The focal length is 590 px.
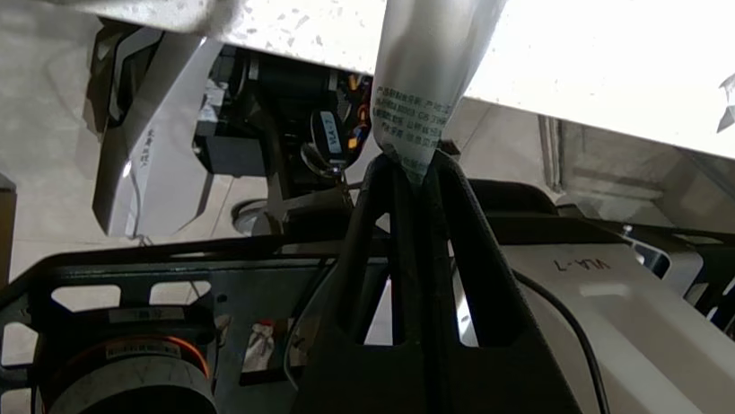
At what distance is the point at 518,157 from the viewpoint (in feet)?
5.67

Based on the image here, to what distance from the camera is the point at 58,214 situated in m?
1.30

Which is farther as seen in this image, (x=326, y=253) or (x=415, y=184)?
(x=326, y=253)

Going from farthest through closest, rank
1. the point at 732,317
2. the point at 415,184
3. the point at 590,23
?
the point at 732,317 → the point at 590,23 → the point at 415,184

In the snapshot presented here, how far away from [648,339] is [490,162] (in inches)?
50.62

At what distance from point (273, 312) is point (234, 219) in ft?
3.73

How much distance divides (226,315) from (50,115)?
96.9cm

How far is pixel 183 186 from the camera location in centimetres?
105.8

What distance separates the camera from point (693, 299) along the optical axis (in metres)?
0.62

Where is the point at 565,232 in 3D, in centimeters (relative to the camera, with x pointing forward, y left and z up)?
(52.3, -17.6, -2.2)

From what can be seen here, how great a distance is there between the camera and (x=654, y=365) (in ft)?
1.25

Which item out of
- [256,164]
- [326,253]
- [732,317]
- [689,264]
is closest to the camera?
[326,253]

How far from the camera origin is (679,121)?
1.231ft

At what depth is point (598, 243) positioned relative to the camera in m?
0.52

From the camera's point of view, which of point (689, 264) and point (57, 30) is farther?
point (57, 30)

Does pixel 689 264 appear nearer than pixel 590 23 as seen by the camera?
No

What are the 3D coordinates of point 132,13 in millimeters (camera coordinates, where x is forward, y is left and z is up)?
(208, 85, 70)

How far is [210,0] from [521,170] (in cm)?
166.2

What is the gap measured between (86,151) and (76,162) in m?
0.03

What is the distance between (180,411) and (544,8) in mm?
267

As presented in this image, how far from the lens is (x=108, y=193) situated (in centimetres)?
103.2

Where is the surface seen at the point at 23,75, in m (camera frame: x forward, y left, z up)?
(1.060, 0.633, 0.241)

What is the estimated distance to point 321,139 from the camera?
1.616ft
